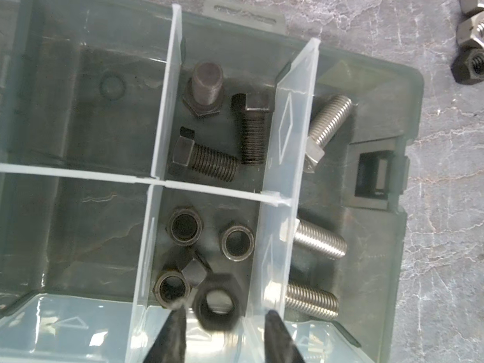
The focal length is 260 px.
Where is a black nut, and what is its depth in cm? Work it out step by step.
Position in the image: (472, 64)
Edges: (466, 49), (477, 82)
Size in the image = sqrt((477 - 466)^2 + (82 - 49)^2) = 35 px
Real size ≈ 2.3 cm
Depth = focal length * real size / size in the image = 260 * 2.3 / 35 = 17.1 cm
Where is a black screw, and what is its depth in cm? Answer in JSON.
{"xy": [251, 105], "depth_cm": 14.8}
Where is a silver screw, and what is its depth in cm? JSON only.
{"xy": [334, 113], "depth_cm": 16.5}
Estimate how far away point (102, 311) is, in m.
0.145
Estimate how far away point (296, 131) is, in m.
0.127
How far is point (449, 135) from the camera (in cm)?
19.5
